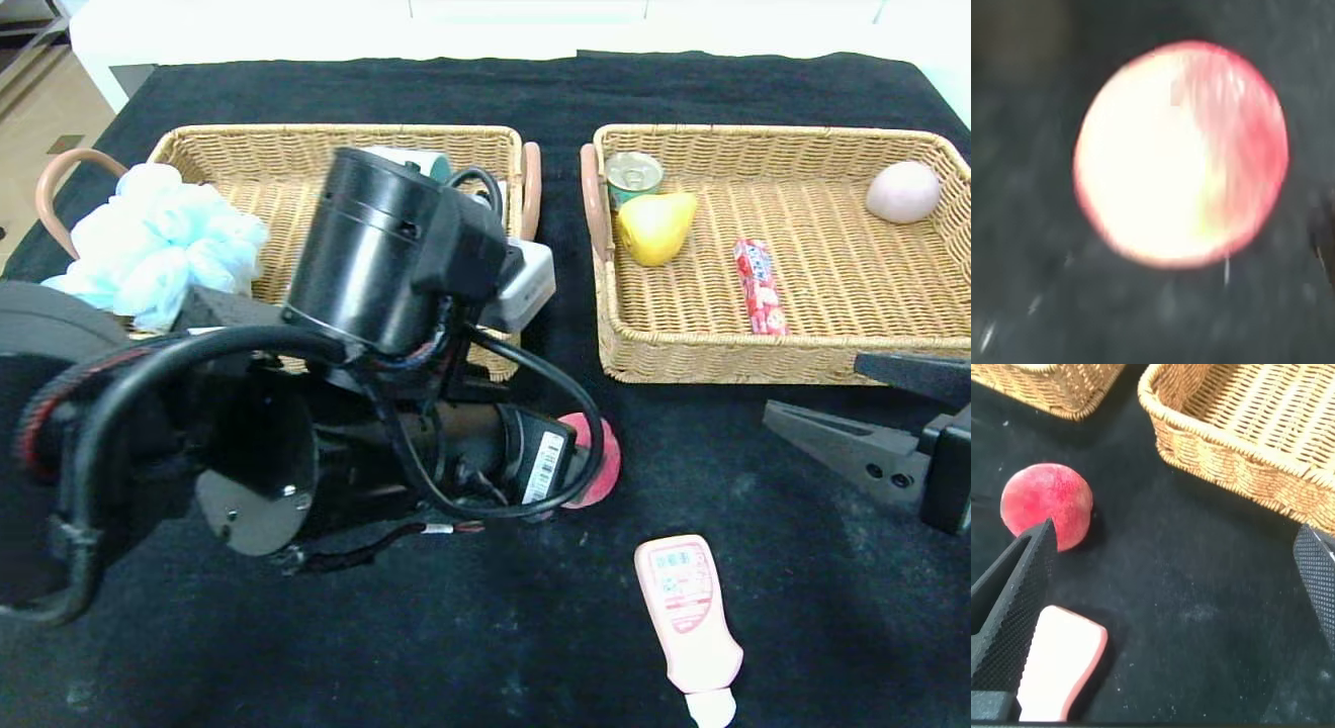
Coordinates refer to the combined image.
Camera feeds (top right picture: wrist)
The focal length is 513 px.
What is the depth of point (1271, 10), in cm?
21.2
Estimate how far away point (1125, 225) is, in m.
0.16
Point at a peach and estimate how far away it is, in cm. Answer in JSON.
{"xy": [1182, 154], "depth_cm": 14.9}
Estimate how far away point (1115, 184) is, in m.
0.16
